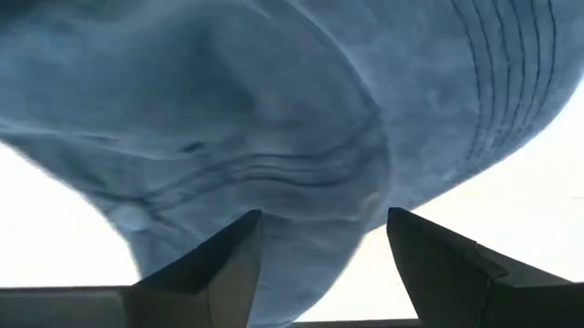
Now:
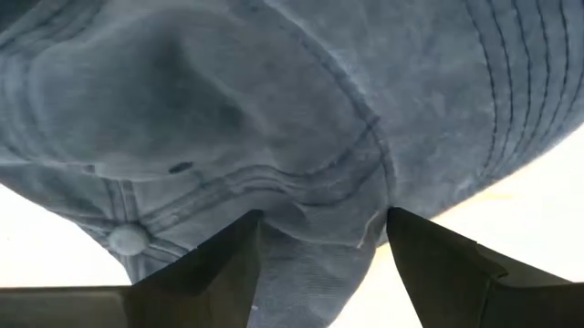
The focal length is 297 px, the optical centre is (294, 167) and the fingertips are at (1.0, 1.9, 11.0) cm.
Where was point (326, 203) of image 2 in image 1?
[323, 190]
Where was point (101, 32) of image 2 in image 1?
[142, 18]
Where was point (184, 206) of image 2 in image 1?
[189, 186]
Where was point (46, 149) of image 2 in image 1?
[71, 122]
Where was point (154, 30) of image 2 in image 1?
[190, 20]
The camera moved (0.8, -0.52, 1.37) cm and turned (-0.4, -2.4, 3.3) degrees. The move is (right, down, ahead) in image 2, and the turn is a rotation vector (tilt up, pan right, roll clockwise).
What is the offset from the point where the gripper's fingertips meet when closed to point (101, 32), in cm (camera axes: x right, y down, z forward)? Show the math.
Same point in image 1: (142, 18)
Lens distortion: small
With the camera's turn undone = (142, 18) rotated by (0.4, 2.4, -3.3) degrees = (149, 27)
Shift in x = 149 − 101 = 48 px
Pixels from centre = 149 − 294 = -145 px
Depth = (focal length × move right − pixels from centre × move ahead) ÷ shift = (297 × 0.8 − (-145) × 1.37) ÷ 48 = (237.6 − (-198.65)) ÷ 48 = 436.25 ÷ 48 = 9.1 cm
Right of the camera = (x − centre x) × depth ÷ focal length = (101 − 294) × 9.1 ÷ 297 = -5.9 cm
Down from the camera = (y − centre y) × depth ÷ focal length = (32 − 167) × 9.1 ÷ 297 = -4.1 cm
Offset = (right, down, depth) − fingertips = (-5.9, -4.1, 9.1) − (1.0, 1.9, 11.0) = (-6.9, -6.0, -1.9) cm
Would closing now pinch that exact spot? no
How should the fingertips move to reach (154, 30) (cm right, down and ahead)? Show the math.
Same point in image 1: (190, 20)
Lens distortion: small
With the camera's turn undone = (190, 20) rotated by (0.4, 2.4, -3.3) degrees = (195, 25)
Shift in x = 195 − 154 = 41 px
Pixels from centre = 195 − 294 = -99 px
Depth = (focal length × move right − pixels from centre × move ahead) ÷ shift = (297 × 0.8 − (-99) × 1.37) ÷ 41 = (237.6 − (-135.63)) ÷ 41 = 373.23 ÷ 41 = 9.1 cm
Right of the camera = (x − centre x) × depth ÷ focal length = (154 − 294) × 9.1 ÷ 297 = -4.3 cm
Down from the camera = (y − centre y) × depth ÷ focal length = (30 − 167) × 9.1 ÷ 297 = -4.2 cm
Offset = (right, down, depth) − fingertips = (-4.3, -4.2, 9.1) − (1.0, 1.9, 11.0) = (-5.3, -6.1, -1.9) cm
Would closing now pinch that exact spot? no
